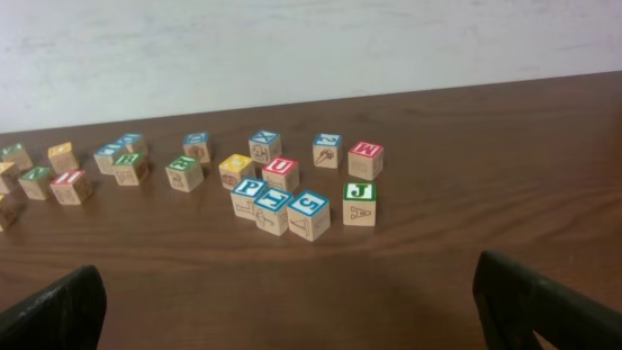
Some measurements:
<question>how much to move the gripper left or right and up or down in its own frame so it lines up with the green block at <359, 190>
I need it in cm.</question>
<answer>right 7.4 centimeters; down 10.0 centimeters</answer>
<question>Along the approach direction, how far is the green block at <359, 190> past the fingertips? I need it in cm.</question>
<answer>approximately 23.2 centimeters</answer>
